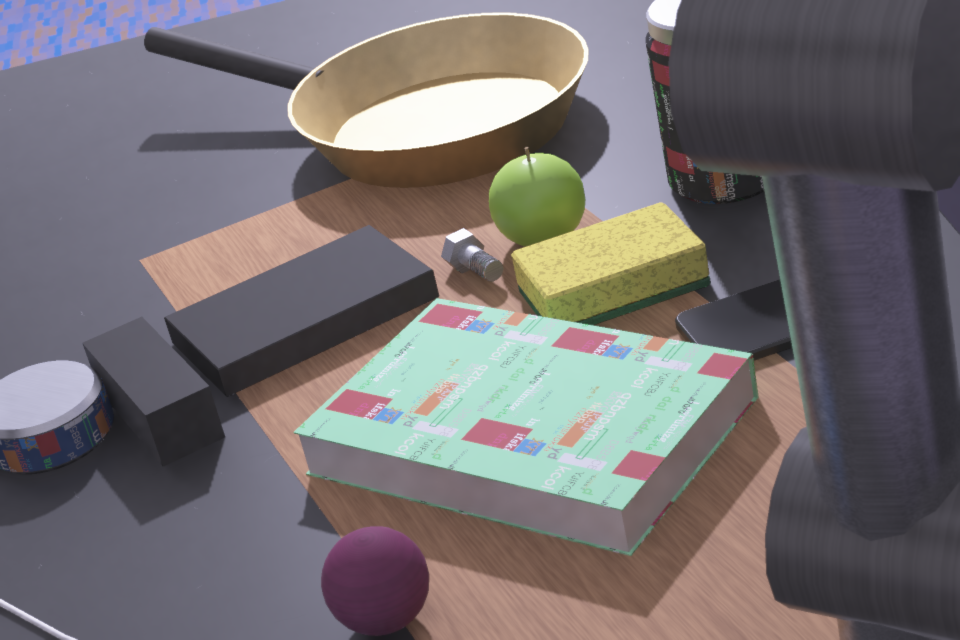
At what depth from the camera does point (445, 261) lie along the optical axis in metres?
1.337

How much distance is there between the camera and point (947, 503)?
70.4 centimetres

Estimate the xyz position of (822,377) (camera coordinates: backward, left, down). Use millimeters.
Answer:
(-676, -121, 20)

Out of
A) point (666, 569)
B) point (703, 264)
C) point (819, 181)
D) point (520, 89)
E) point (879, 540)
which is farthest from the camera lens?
point (520, 89)

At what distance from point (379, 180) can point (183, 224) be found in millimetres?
156

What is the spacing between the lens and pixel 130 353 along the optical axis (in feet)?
4.046

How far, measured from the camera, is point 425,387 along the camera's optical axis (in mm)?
1145

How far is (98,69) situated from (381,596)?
93.8 centimetres

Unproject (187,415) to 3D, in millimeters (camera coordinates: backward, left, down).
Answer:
(-1180, 181, 59)

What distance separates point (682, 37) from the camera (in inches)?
24.19

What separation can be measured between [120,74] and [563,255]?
0.664m

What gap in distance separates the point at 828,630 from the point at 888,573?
0.790 ft

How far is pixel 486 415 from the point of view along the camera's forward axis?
1.106 metres

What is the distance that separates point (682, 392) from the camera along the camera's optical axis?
3.569 ft

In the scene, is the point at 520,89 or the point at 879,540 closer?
the point at 879,540

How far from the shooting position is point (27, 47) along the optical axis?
12.042 feet

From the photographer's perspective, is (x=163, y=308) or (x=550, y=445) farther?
(x=163, y=308)
